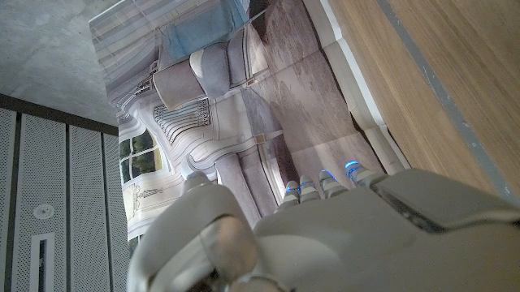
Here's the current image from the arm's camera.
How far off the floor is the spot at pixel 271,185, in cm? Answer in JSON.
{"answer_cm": 27.3}

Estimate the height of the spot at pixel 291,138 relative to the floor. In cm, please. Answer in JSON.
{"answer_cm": 20.0}

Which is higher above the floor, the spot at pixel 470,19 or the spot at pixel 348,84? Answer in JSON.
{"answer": "spot at pixel 348,84"}

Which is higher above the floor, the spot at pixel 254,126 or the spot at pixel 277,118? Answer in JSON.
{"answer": "spot at pixel 254,126"}

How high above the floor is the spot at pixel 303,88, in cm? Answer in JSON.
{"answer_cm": 13.1}

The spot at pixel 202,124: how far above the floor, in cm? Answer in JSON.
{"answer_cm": 42.1}

